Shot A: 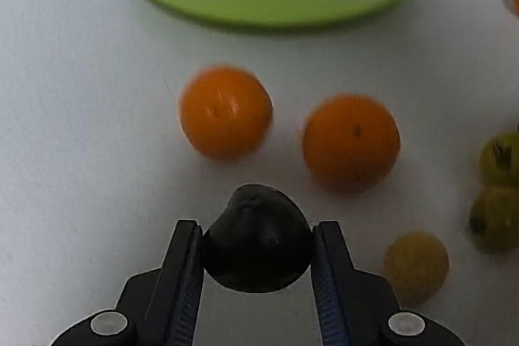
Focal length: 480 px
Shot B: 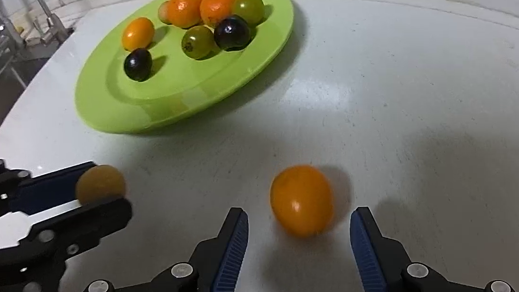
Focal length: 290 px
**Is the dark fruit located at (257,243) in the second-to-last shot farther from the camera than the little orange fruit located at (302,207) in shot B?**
No.

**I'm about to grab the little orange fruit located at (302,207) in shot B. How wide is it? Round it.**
Around 1 inch.

